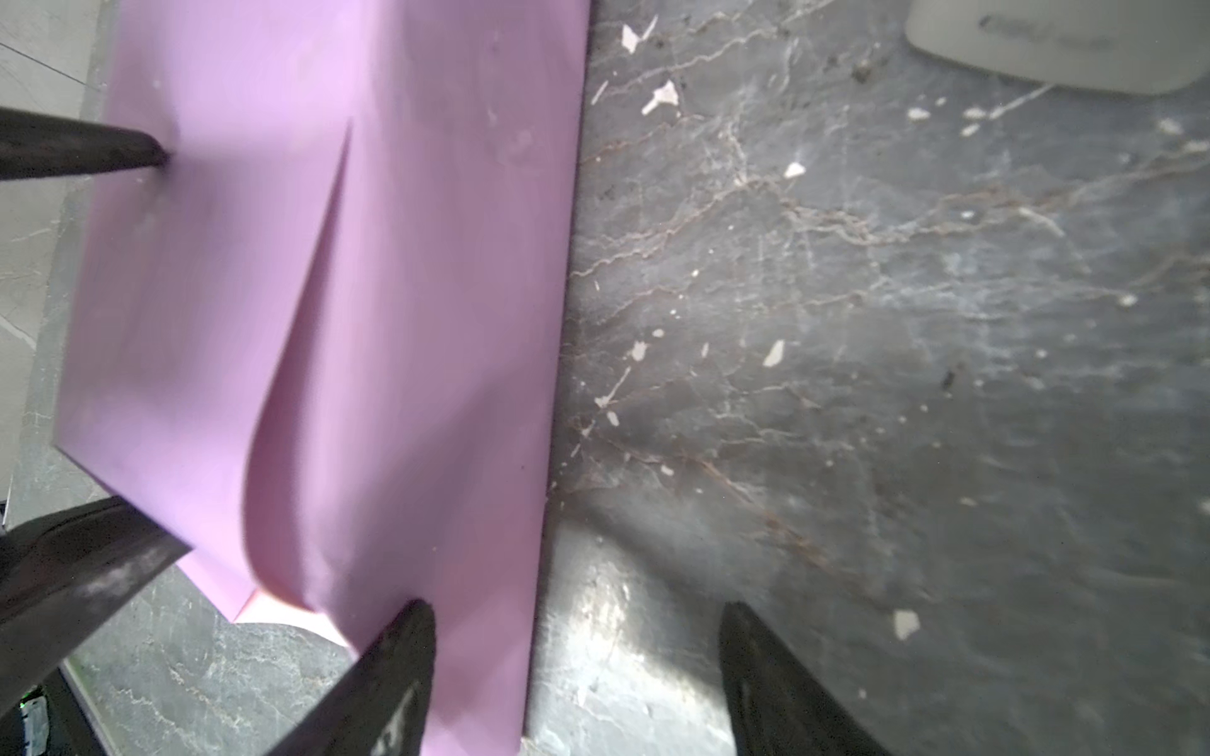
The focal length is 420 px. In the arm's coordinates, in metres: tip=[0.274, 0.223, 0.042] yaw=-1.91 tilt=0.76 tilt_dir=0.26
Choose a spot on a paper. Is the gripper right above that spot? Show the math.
Paper: pixel (312, 358)
Spot straight below the gripper: (626, 579)
Gap right in the picture ≈ -0.024 m
Gap up in the picture ≈ 0.050 m
Picture right, in the arm's axes = (cos(yaw), sin(yaw)) = (cos(-1.91), sin(-1.91)) = (-0.333, -0.943)
Picture up, in the arm's axes = (-sin(yaw), cos(yaw)) = (0.943, -0.333)
Move = gap right * picture right + gap up * picture up = -0.024 * (-0.333, -0.943) + 0.050 * (0.943, -0.333) = (0.055, 0.006) m
New position = tip + move = (0.274, 0.223) + (0.055, 0.006) = (0.329, 0.229) m
Length of the move = sqrt(0.055^2 + 0.006^2) = 0.055 m
Lined up (within 0.02 m)? 0.055 >= 0.02, so no
